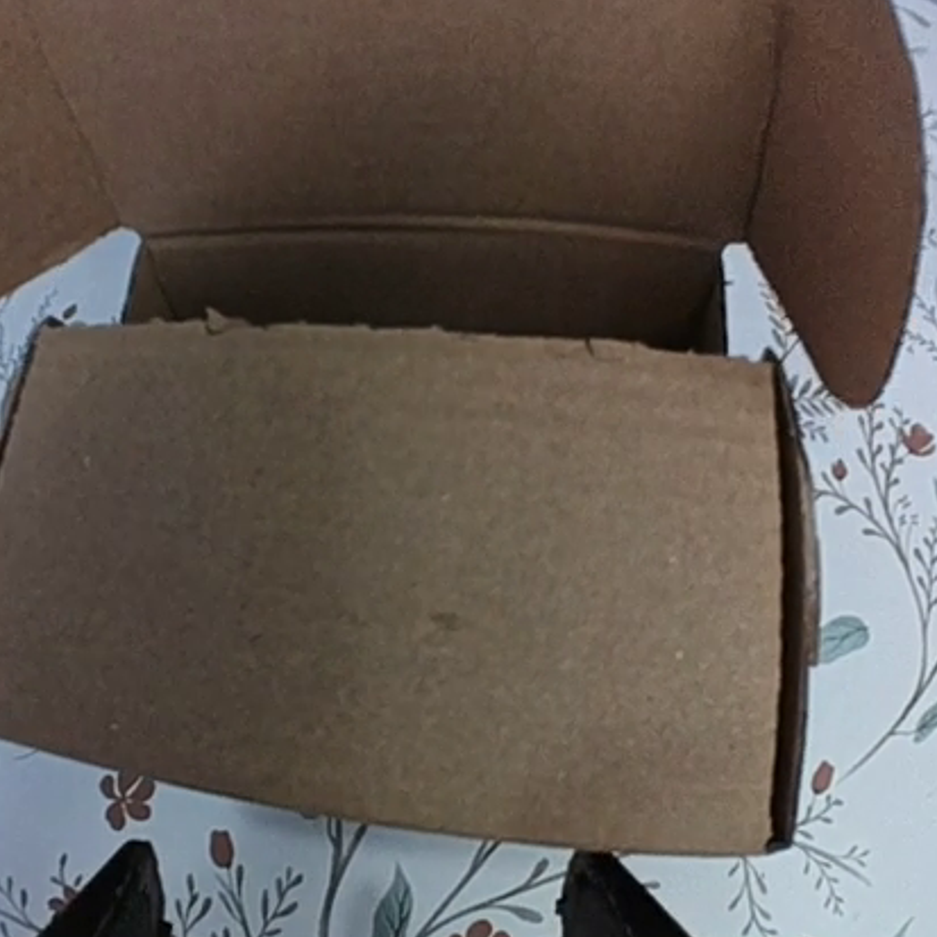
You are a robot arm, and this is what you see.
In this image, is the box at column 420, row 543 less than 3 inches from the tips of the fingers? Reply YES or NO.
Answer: YES.
